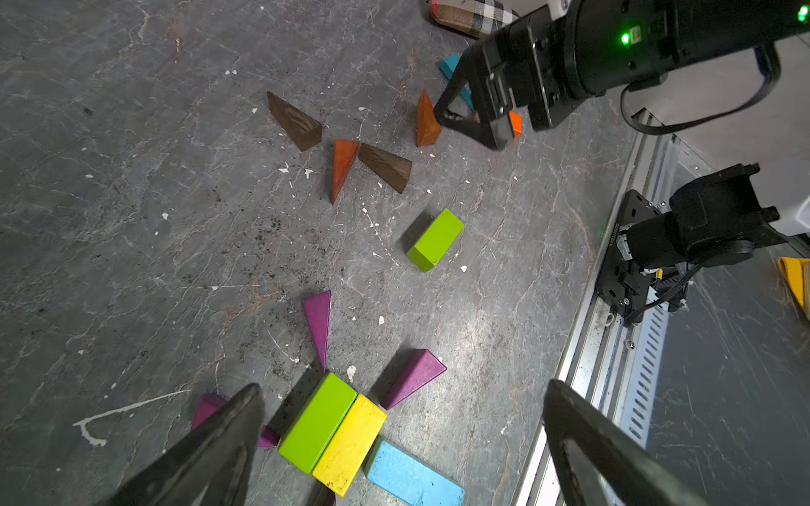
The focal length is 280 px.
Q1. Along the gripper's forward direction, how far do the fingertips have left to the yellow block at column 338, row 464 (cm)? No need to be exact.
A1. ~6 cm.

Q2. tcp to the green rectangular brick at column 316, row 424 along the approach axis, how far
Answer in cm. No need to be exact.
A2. ~7 cm.

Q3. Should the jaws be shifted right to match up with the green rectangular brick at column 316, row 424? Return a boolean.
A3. False

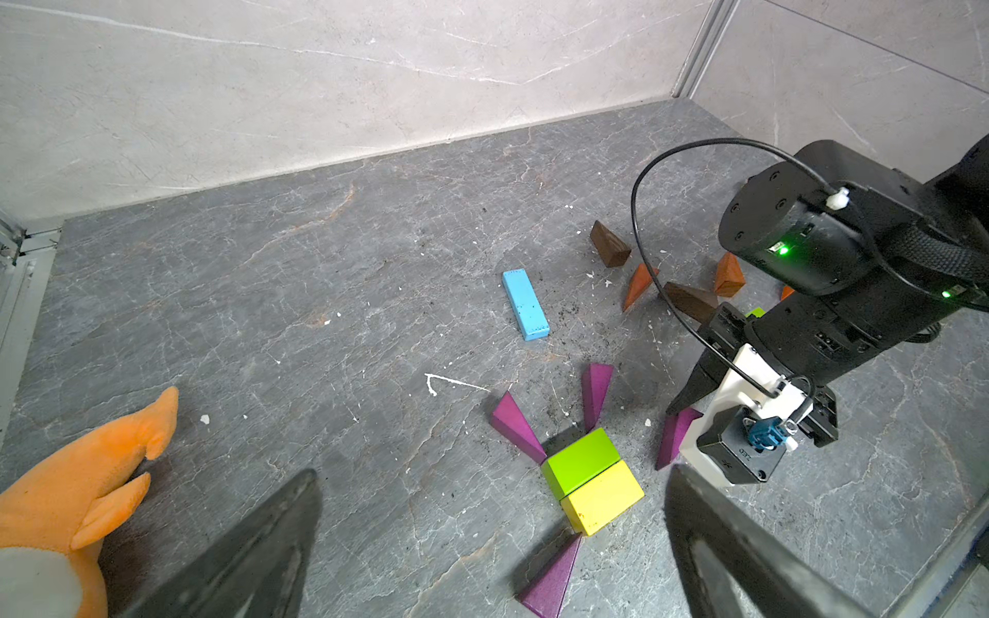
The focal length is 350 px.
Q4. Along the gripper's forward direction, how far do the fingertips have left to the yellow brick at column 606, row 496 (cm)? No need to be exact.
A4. ~12 cm.

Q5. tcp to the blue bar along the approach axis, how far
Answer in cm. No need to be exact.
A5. ~28 cm.

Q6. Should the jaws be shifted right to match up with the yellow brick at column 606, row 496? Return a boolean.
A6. True

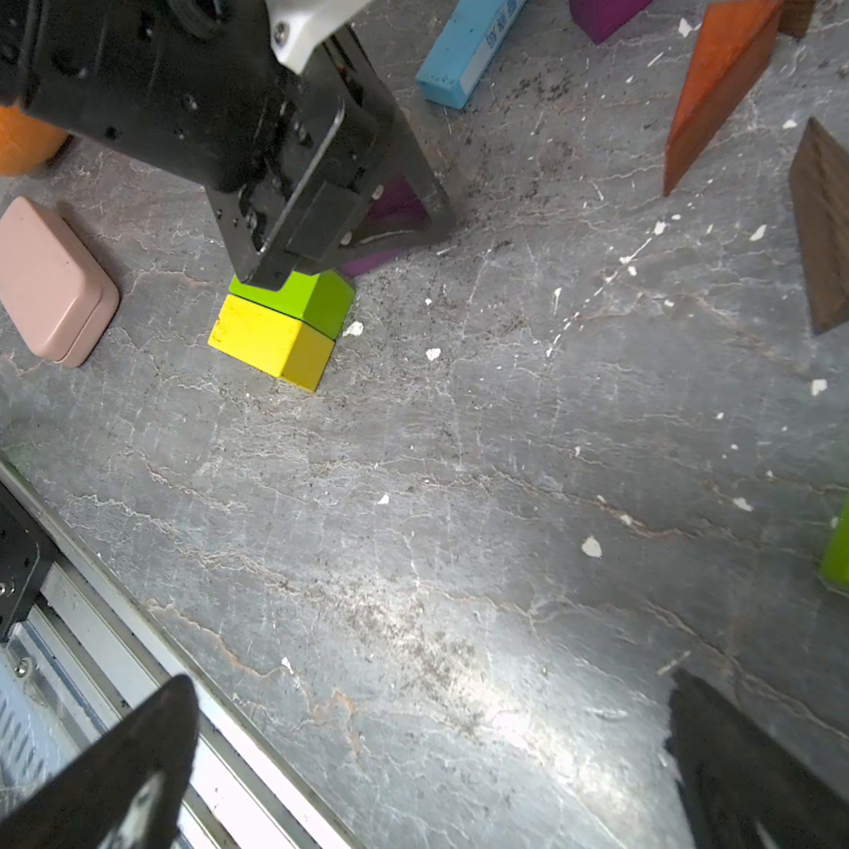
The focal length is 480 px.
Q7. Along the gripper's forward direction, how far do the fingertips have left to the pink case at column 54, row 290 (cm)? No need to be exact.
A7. ~28 cm.

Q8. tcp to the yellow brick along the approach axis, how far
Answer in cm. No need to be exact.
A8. ~18 cm.

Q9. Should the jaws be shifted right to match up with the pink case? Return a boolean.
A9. False

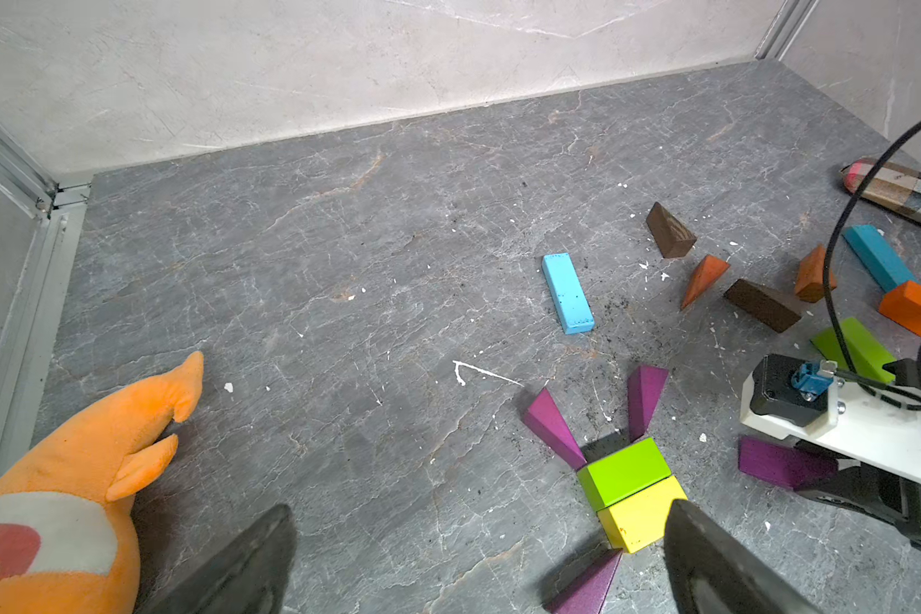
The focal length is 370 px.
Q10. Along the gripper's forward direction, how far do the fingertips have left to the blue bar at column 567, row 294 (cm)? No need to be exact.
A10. ~29 cm.

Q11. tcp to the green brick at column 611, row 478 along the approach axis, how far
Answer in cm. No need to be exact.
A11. ~13 cm.

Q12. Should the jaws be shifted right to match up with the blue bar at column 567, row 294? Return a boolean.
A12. True

